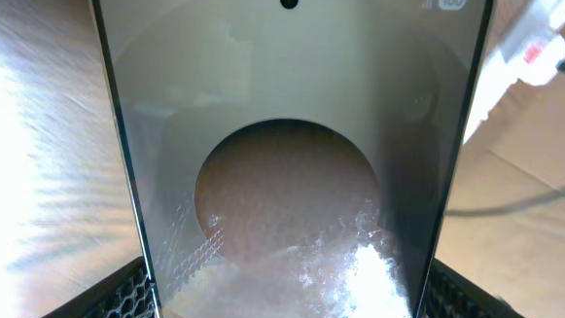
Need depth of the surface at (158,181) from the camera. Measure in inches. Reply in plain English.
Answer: The camera sees the surface at (158,181) at a depth of 3.4 in.
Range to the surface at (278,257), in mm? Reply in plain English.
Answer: Relative to the camera, the surface at (278,257) sits at a depth of 92 mm.
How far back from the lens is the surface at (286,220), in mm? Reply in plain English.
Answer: Looking through the camera, the surface at (286,220) is about 89 mm away.
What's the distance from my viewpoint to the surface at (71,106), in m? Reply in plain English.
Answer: The camera is separated from the surface at (71,106) by 0.124 m.
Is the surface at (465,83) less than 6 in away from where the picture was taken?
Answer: yep
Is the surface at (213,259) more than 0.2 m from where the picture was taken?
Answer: nope
